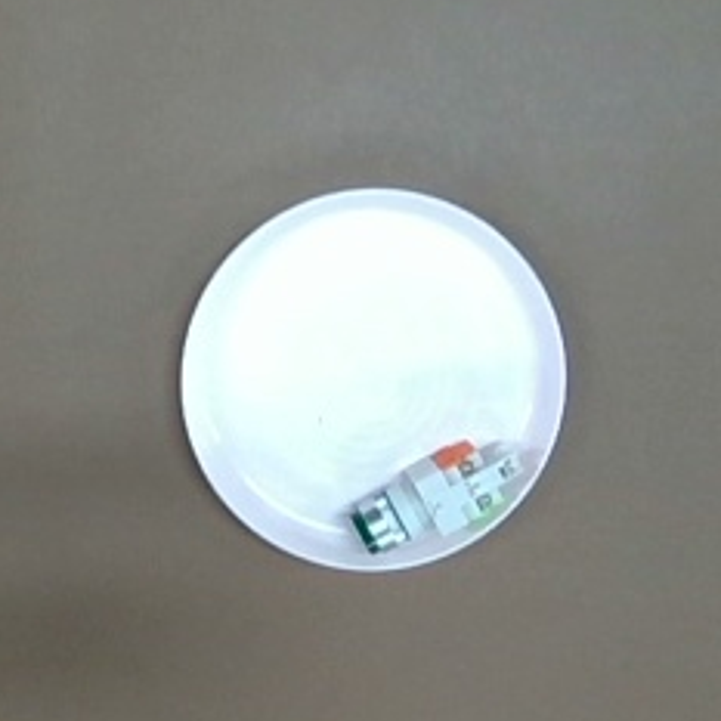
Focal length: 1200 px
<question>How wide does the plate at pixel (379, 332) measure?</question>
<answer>About 18cm.</answer>
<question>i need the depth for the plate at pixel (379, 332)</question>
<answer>About 59cm.</answer>
